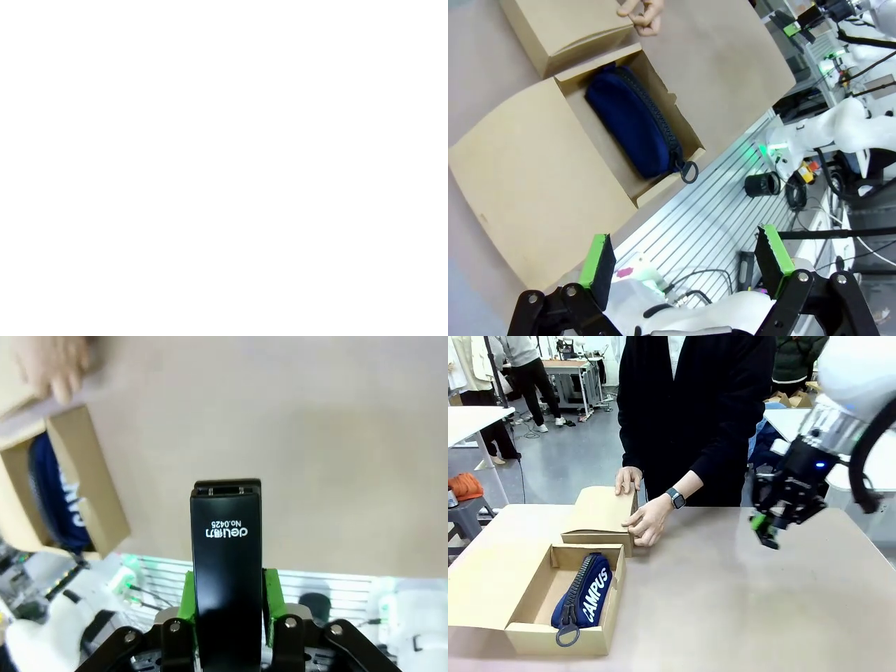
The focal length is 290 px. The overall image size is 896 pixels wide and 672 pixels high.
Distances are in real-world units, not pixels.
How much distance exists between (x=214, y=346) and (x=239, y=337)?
3.1 cm

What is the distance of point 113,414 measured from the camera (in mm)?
393

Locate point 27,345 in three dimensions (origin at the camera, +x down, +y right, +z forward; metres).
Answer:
(-0.187, -0.223, 0.239)

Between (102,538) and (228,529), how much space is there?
0.373 m

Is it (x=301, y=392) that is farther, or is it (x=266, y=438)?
(x=266, y=438)

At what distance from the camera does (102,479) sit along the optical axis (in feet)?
1.419

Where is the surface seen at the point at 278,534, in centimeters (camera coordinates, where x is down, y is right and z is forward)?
(4.3, 7.5, 39.5)

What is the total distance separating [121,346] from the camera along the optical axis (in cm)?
33.5

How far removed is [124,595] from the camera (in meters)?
0.754

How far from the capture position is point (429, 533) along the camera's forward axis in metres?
0.309

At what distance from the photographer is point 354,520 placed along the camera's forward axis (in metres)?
0.343

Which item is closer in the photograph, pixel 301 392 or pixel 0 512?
pixel 301 392

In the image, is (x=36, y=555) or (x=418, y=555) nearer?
(x=418, y=555)

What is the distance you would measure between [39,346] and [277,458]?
317 millimetres

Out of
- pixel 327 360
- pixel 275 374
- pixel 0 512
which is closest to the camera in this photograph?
pixel 327 360

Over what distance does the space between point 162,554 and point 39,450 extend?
276mm

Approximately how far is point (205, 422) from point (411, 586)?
490 mm

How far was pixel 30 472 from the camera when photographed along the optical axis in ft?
1.249

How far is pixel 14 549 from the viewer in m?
1.773

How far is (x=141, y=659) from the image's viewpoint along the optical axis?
0.320 feet

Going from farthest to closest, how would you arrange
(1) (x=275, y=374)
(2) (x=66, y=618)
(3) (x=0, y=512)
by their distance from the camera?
(2) (x=66, y=618) > (3) (x=0, y=512) > (1) (x=275, y=374)

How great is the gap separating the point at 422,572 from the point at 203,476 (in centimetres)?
34.5

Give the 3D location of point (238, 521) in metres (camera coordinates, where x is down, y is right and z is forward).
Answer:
(0.007, 0.006, 0.113)
